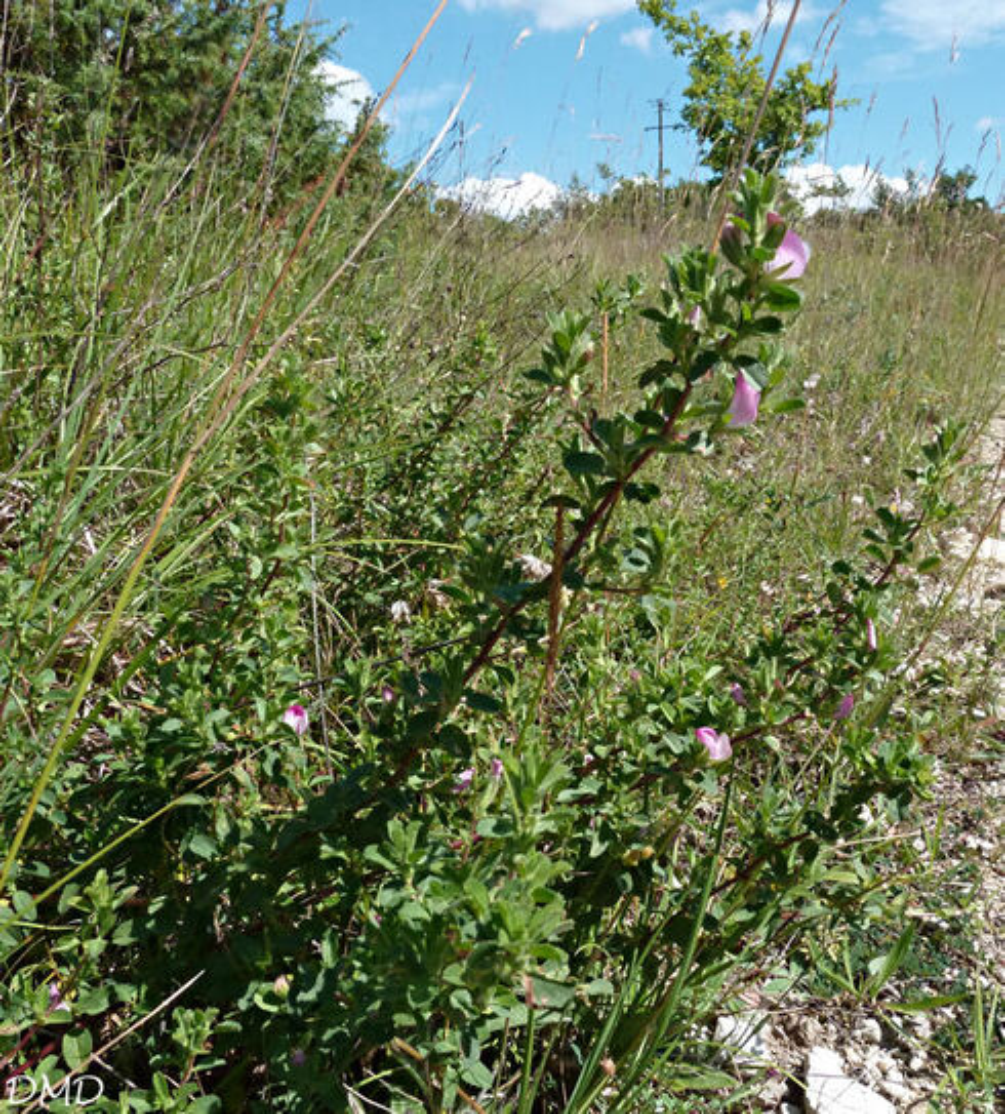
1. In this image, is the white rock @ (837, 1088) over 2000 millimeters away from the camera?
no
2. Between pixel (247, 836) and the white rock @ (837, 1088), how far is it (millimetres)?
425
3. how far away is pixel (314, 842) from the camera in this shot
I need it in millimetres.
799
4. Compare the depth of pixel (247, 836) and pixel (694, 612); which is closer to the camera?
pixel (247, 836)
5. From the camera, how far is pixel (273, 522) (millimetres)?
892
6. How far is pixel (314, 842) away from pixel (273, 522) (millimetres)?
214
